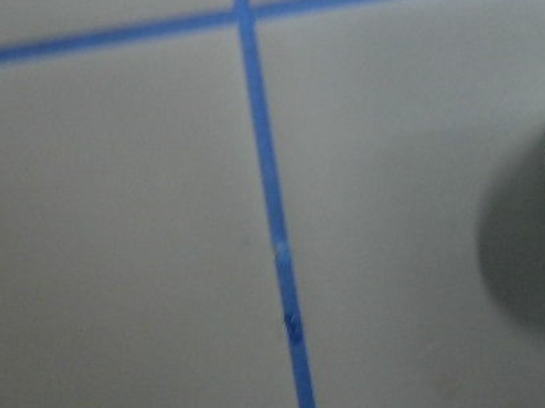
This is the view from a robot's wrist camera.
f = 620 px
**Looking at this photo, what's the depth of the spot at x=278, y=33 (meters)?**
Around 0.348 m.

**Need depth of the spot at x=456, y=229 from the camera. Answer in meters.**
It's roughly 0.358 m from the lens.

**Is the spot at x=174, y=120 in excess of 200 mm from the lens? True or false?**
true

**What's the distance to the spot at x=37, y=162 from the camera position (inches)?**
It's 13.8 in away.

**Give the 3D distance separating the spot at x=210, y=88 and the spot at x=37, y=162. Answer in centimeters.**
I'd say 10.7 cm.

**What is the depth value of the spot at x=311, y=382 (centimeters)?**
Estimated at 36.1 cm.

